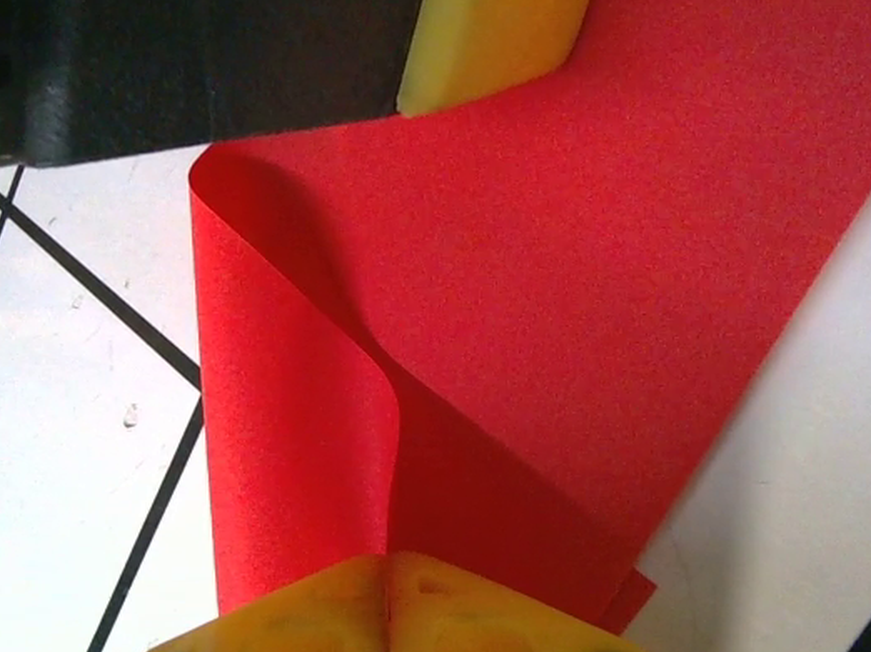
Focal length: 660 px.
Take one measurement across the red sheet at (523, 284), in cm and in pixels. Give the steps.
Physical span ≈ 9.4 cm
Edges: (197, 284), (808, 284)
Apparent span = 808 − 197 = 611 px
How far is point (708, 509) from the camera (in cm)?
7.6
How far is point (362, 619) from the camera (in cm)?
7.1
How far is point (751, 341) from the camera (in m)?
0.07
